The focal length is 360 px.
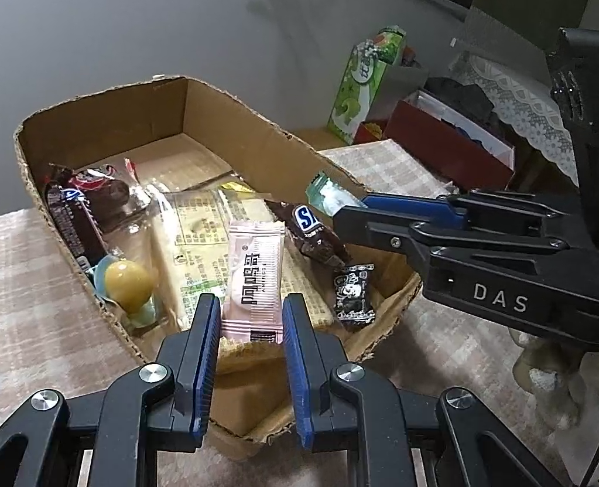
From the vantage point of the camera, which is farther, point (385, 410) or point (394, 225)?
point (394, 225)

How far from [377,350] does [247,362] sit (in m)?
0.10

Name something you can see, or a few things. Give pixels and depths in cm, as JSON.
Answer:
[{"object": "cardboard box", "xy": [153, 109], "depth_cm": 27.8}, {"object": "pink sachet", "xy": [254, 279], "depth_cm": 13.0}]

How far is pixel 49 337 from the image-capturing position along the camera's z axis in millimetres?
163

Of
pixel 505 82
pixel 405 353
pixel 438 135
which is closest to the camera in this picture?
pixel 405 353

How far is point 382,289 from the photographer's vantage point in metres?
0.25

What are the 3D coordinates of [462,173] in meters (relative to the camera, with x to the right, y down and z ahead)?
(0.366, -0.146, 0.731)

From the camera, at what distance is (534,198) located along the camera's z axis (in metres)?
0.17

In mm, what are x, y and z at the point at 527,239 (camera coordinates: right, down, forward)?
(89, 0, 119)

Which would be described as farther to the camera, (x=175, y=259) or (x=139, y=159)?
(x=139, y=159)

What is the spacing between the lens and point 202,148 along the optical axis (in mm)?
305

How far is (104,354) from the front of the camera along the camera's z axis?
170 millimetres

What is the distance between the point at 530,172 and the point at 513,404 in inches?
50.90

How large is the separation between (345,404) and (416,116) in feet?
2.45

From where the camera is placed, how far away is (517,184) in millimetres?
1249

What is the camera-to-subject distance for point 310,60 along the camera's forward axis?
0.73m

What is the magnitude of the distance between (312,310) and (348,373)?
0.335ft

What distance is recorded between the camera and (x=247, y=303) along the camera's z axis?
125 millimetres
